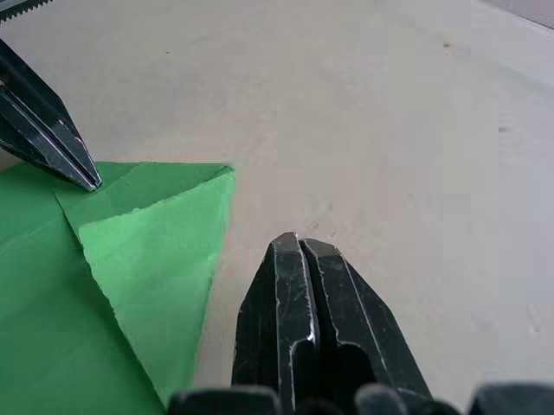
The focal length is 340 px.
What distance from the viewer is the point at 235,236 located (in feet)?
0.416

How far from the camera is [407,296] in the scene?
108 millimetres

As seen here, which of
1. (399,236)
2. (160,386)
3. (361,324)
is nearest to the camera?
(361,324)

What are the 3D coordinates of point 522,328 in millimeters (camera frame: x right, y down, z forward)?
(74, 37, 101)

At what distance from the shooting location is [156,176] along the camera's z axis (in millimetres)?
138

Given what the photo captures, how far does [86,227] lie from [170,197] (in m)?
0.034

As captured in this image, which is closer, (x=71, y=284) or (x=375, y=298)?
(x=375, y=298)

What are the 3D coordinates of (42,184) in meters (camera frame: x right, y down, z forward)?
(-0.101, -0.009, 0.144)

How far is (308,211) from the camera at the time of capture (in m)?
0.130

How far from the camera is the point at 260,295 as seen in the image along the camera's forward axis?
67mm

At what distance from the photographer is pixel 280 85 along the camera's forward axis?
0.175 meters

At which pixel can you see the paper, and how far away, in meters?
(148,251), 0.121 meters

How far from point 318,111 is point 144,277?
105 millimetres

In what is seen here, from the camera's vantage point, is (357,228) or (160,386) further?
(357,228)

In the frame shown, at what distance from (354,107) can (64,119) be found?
126 mm

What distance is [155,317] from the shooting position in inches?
4.17

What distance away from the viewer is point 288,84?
17.5cm
